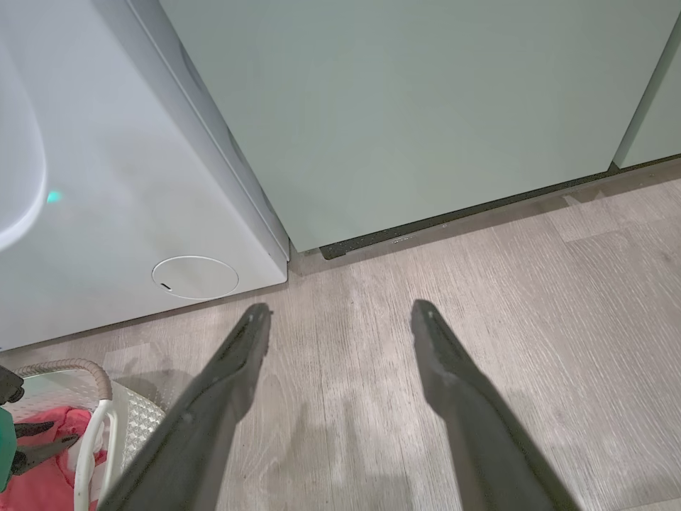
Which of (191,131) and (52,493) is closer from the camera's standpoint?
(191,131)

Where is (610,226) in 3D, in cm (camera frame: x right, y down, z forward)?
(38.7, -4.1, 49.2)

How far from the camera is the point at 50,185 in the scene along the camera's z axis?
31.8 centimetres

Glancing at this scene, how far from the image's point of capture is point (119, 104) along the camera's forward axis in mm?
266

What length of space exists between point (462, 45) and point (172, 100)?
242 millimetres

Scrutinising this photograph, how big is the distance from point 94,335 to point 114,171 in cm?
40.7

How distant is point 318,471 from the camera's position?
15.47 inches

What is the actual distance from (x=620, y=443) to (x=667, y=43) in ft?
1.285

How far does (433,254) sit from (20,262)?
54.0 centimetres

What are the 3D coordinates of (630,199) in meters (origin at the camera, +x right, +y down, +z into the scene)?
(0.434, -0.084, 0.510)

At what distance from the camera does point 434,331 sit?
0.090 m

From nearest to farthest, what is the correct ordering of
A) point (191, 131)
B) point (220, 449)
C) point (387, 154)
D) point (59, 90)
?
point (220, 449), point (59, 90), point (191, 131), point (387, 154)

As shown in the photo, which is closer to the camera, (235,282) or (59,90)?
(59,90)

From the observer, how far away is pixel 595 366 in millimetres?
391

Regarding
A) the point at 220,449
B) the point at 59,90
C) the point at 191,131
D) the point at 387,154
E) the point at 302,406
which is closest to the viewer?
the point at 220,449

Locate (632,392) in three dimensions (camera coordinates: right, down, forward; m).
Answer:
(0.316, 0.149, 0.367)

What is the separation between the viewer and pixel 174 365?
51.8cm

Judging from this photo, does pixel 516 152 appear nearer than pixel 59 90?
No

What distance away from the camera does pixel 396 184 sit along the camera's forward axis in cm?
39.6

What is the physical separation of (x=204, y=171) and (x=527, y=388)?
1.379 feet

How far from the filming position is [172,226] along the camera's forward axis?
38.7 cm

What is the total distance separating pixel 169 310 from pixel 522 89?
55.1cm

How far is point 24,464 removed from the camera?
324mm
